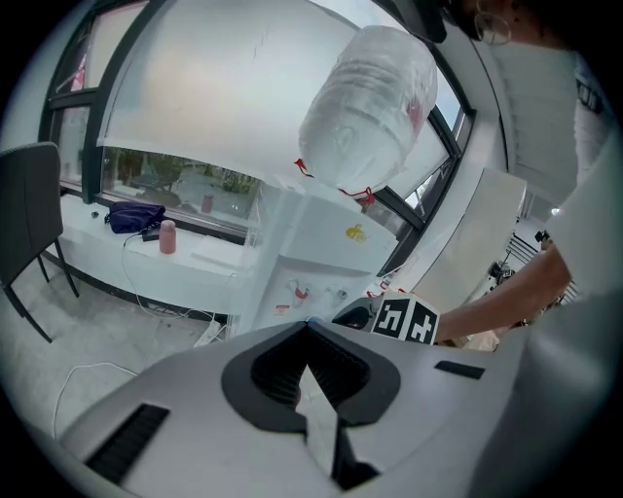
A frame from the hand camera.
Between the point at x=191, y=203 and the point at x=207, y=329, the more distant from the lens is the point at x=191, y=203.
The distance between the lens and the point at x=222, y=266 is 598 millimetres.
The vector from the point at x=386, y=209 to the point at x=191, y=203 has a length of 1523 millimetres.
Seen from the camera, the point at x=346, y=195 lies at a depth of 293 millimetres.
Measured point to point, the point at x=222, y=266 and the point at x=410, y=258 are 1545 millimetres apart.
